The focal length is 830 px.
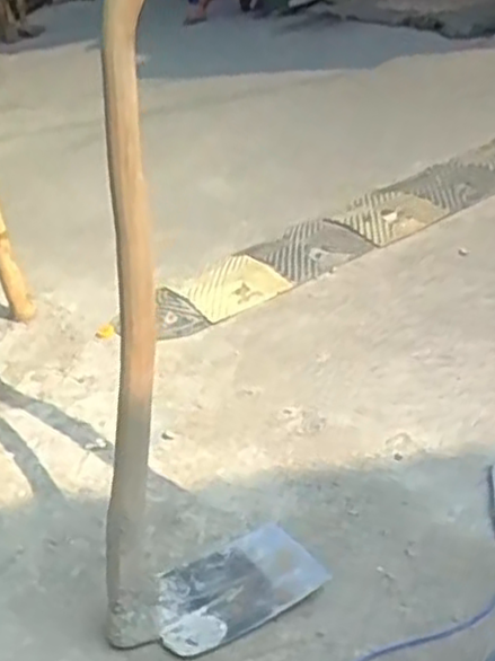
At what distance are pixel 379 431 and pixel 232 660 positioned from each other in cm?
55.2

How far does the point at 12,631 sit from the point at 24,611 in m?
0.038

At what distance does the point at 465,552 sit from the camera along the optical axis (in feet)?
3.675

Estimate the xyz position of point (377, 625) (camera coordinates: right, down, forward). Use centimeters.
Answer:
(16.3, 36.9, 100.7)

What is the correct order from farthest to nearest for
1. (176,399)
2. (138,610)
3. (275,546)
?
(176,399), (275,546), (138,610)

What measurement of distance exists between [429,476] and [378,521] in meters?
0.117

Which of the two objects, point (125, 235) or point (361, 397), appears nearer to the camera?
point (125, 235)

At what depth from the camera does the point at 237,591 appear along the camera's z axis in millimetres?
1075

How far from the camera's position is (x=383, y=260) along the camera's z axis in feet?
6.905

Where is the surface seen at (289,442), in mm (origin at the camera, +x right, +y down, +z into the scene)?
(73, 197, 1436)

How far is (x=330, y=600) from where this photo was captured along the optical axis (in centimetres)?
103.1

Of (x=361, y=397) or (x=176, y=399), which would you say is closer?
(x=361, y=397)

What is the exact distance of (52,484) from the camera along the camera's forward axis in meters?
1.345

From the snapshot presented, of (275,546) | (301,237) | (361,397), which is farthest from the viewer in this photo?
(301,237)

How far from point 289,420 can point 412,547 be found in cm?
43.1

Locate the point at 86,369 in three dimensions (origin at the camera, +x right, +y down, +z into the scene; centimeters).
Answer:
(-37.8, 9.2, 193.5)

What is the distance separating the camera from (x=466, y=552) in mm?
1122

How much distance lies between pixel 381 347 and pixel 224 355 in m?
0.358

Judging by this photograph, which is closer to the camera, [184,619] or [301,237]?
[184,619]

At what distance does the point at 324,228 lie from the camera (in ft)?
7.640

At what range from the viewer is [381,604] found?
1.041 meters

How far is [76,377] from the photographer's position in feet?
6.244

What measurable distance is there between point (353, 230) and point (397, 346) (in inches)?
27.06
